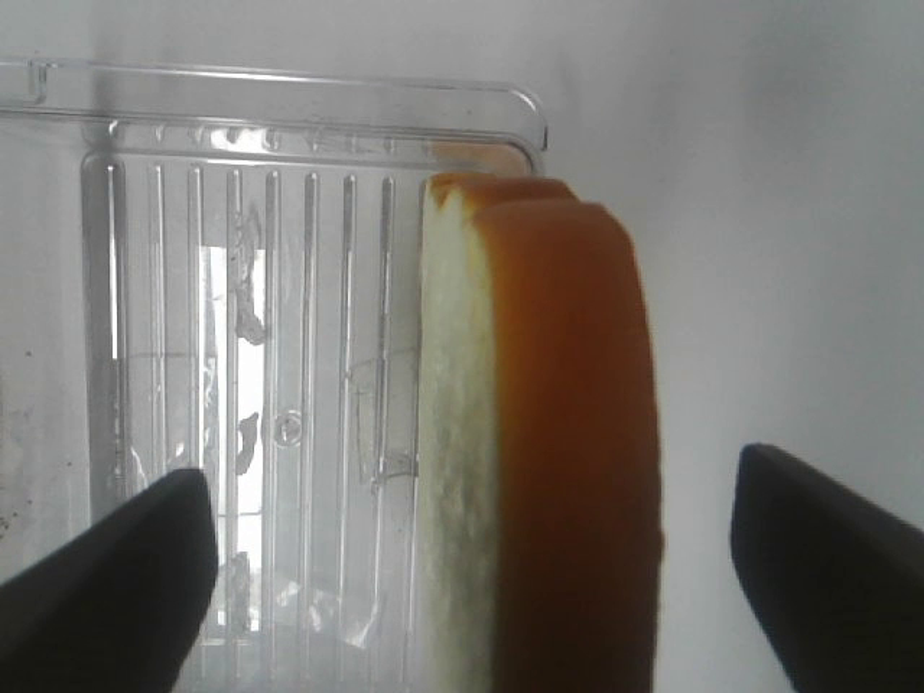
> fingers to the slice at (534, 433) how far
roughly 43 mm
